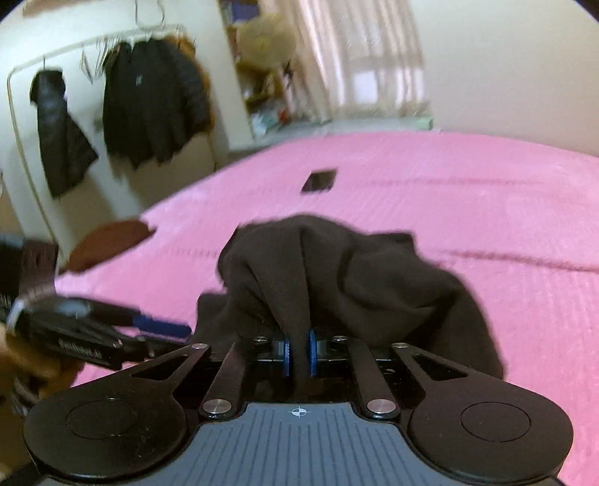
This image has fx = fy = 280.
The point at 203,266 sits 449 mm from the camera.
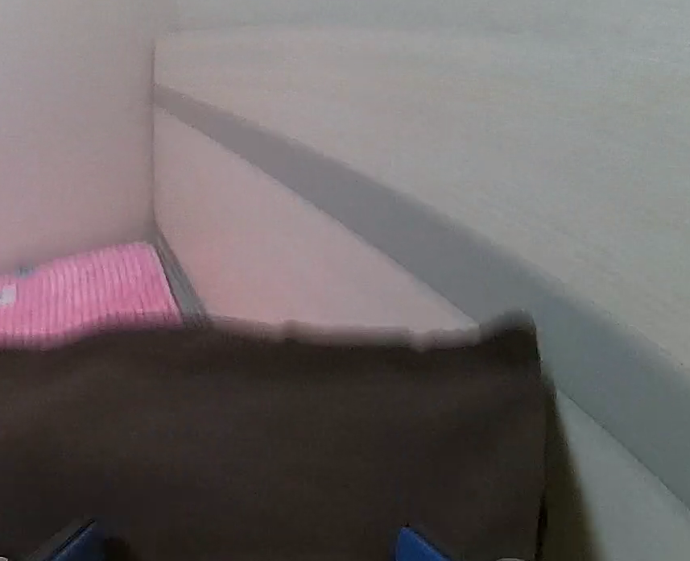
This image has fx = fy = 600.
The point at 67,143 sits 1190 mm from the camera.
